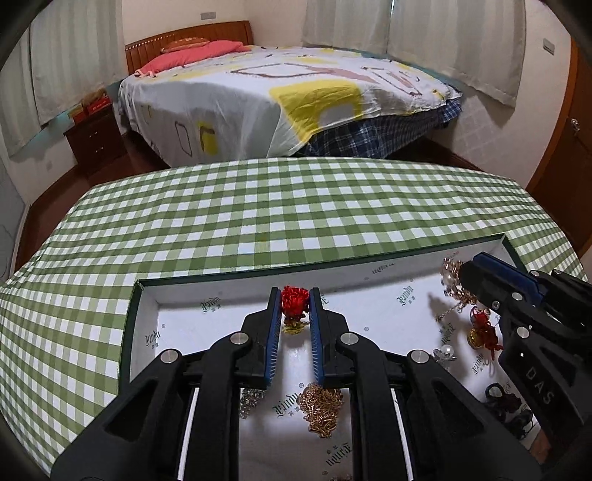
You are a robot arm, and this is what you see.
1. How far from the camera would you say pixel column 275, row 404 is? Tell me briefly.
About 4.5 in.
2. Give me the range from the camera to pixel column 125, row 353. Tell me briefly.
3.9 in from the camera.
3. Pixel column 329, row 377 and pixel column 295, row 360: which of them is farther from the lens? Tell me briefly.
Farther: pixel column 295, row 360
4. distance camera pixel column 403, row 395
Tell me briefly.
Close to 2.3 in.
5. How far from the camera would you say pixel column 468, row 337 is? Tell me briefly.
About 5.2 in.
